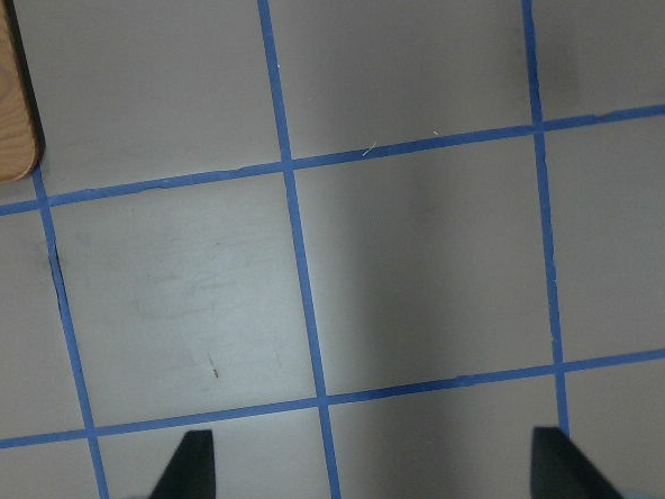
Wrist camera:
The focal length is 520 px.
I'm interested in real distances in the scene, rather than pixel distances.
Question: Tell me the distance between point (x=370, y=448) and point (x=662, y=453). Reply in plain English.
Answer: Just about 302 millimetres.

Question: Compute the depth of point (x=502, y=52) in camera coordinates. Reply in plain English.
Answer: Roughly 485 millimetres.

Question: need distance point (x=376, y=194) to point (x=502, y=52)
Reply in plain English.
Answer: The distance is about 176 millimetres.

Question: I need to know which of point (x=376, y=194) and point (x=193, y=447) is farther from the camera. Reply in plain English.
Answer: Point (x=376, y=194) is further away.

Question: In three-dimensional space, how far apart are point (x=193, y=447) and point (x=415, y=9)? Reply in plain English.
Answer: That's roughly 456 millimetres.

